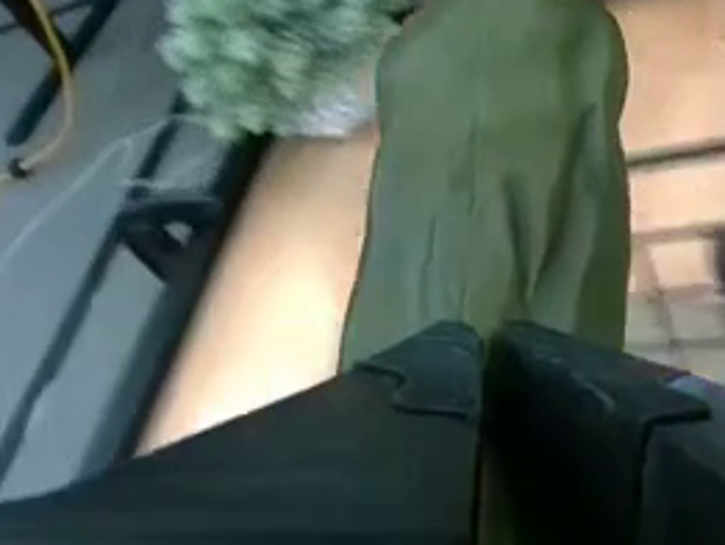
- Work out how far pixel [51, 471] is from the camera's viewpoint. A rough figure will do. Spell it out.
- One thousand six hundred seventy-nine millimetres.
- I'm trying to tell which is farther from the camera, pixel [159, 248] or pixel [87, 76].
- Pixel [87, 76].
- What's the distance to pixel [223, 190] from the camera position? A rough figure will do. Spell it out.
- Five hundred ninety-nine millimetres.
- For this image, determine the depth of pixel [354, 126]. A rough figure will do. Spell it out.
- Five hundred ninety-two millimetres.
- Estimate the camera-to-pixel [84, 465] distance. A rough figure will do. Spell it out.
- Four hundred ninety-six millimetres.
